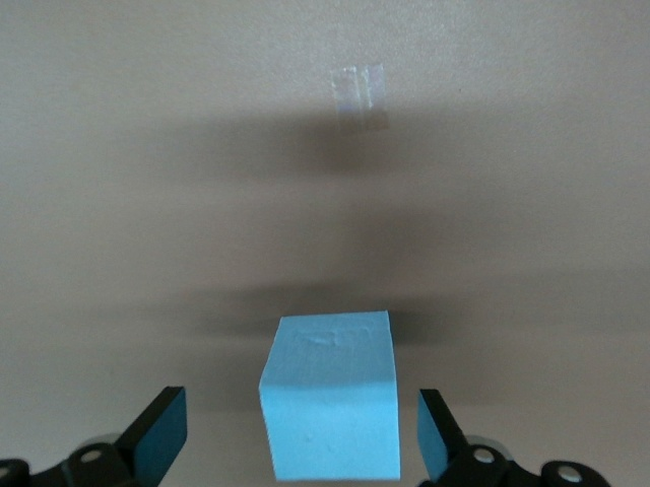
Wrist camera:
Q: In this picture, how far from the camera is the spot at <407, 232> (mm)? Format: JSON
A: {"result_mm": 210}
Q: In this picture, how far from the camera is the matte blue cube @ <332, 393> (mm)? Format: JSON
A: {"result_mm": 174}
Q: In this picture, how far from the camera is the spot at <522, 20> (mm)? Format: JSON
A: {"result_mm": 170}
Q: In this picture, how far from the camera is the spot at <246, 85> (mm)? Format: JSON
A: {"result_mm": 187}
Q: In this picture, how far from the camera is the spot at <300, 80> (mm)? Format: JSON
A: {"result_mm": 185}
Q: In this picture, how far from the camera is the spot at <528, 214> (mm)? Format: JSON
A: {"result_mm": 202}
